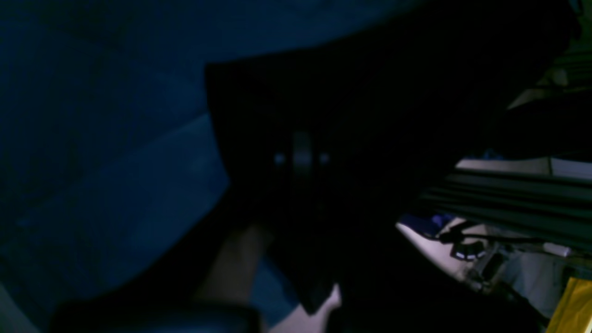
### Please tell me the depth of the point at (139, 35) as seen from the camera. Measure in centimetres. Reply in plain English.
The point at (139, 35) sits about 14.9cm away.

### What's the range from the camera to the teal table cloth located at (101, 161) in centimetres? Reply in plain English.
I'd say 14.8cm.

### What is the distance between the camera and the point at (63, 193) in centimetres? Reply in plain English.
The depth is 14.1cm.

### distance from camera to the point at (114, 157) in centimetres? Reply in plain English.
Estimated at 15.1cm.

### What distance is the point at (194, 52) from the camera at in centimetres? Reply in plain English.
The depth is 16.4cm.

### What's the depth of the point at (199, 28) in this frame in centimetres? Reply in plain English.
Its depth is about 16.4cm.

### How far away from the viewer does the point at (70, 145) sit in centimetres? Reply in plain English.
The camera is 14.0cm from the point at (70, 145).

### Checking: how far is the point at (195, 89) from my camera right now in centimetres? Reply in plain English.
Approximately 16.8cm.

